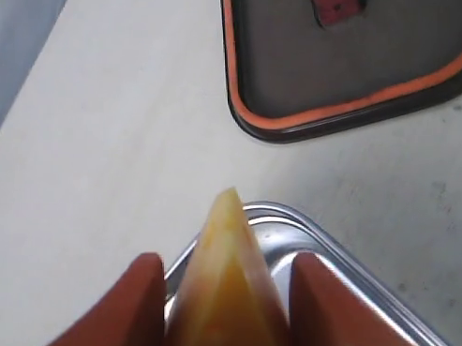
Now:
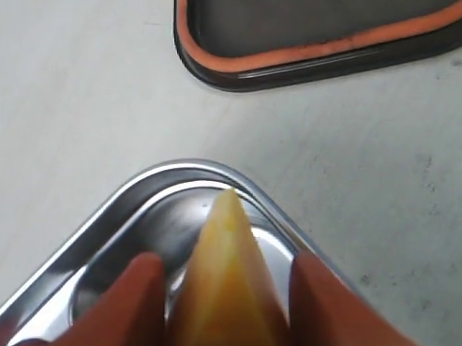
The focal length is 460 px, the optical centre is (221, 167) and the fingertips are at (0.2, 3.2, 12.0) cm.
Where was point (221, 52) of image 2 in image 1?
[267, 113]
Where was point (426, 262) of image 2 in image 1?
[449, 268]
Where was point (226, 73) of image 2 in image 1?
[272, 130]
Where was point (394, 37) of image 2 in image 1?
[404, 93]
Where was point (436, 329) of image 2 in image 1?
out of view
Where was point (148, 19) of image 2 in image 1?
[206, 90]
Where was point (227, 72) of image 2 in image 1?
[272, 129]
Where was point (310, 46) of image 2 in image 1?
[336, 105]
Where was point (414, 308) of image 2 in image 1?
[443, 307]
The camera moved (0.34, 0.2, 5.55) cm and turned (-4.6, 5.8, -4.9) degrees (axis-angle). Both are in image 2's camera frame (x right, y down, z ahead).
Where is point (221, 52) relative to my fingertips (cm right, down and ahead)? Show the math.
Same point in image 1: (267, 113)
Lens distortion: small
Corrected for the turn = (267, 113) rotated by (4.6, -5.8, 4.9) degrees = (227, 78)
Shift in y = 78 − 52 = 26 px
Pixels from centre = 78 − 167 = -89 px
Depth = (focal length × move down − pixels from centre × move ahead) ÷ shift = (460 × 0.2 − (-89) × 5.55) ÷ 26 = (92 − (-493.95)) ÷ 26 = 585.95 ÷ 26 = 22.5 cm
Right of the camera = (x − centre x) × depth ÷ focal length = (221 − 221) × 22.5 ÷ 460 = 0.0 cm
Down from the camera = (y − centre y) × depth ÷ focal length = (52 − 167) × 22.5 ÷ 460 = -5.6 cm
Offset = (right, down, depth) − fingertips = (0.0, -5.6, 22.5) − (0.2, 3.2, 12.0) = (-0.2, -8.8, 10.5) cm
Would closing now pinch that exact spot? no
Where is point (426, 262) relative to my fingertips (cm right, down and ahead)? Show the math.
Same point in image 1: (449, 268)
Lens distortion: small
Corrected for the turn = (449, 268) rotated by (4.6, -5.8, 4.9) degrees = (383, 243)
Shift in x = 383 − 426 = -43 px
Pixels from centre = 383 − 221 = 162 px
Depth = (focal length × move right − pixels from centre × move ahead) ÷ shift = (460 × 0.34 − 162 × 5.55) ÷ (-43) = (156.4 − 899.1) ÷ (-43) = -742.7 ÷ (-43) = 17.3 cm
Right of the camera = (x − centre x) × depth ÷ focal length = (426 − 221) × 17.3 ÷ 460 = 7.7 cm
Down from the camera = (y − centre y) × depth ÷ focal length = (262 − 167) × 17.3 ÷ 460 = 3.6 cm
Offset = (right, down, depth) − fingertips = (7.7, 3.6, 17.3) − (0.2, 3.2, 12.0) = (7.5, 0.4, 5.3) cm
Would closing now pinch that exact spot? no
